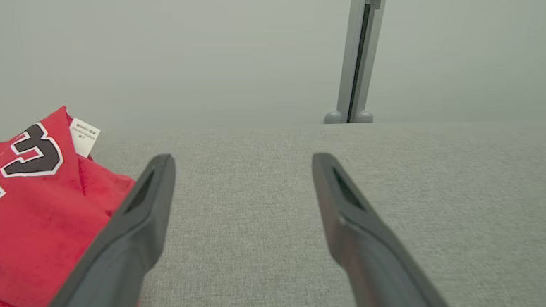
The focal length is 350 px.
### Please tell me the depth of the surface at [182, 245] as seen from the camera. Report lengths in cm. Format: JSON
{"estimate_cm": 27.8}

### In this picture, how far from the camera is the surface at [79, 163]? Report lengths in cm. Format: JSON
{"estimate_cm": 28.6}

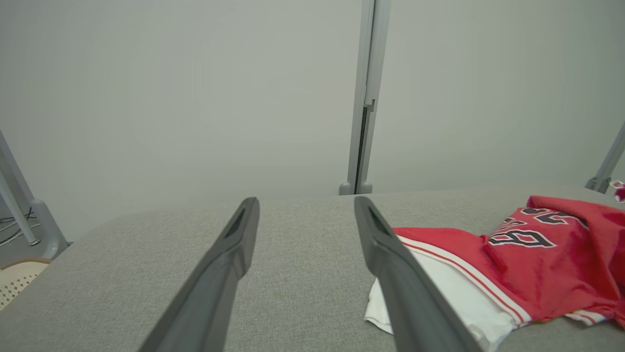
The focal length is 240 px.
### Please tell me the depth of the surface at [115, 133] as seen from the camera. Report lengths in cm. Format: JSON
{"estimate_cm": 64.8}

### In this picture, how far from the camera is the surface at [367, 90]? Report lengths in cm. Format: JSON
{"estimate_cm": 68.6}

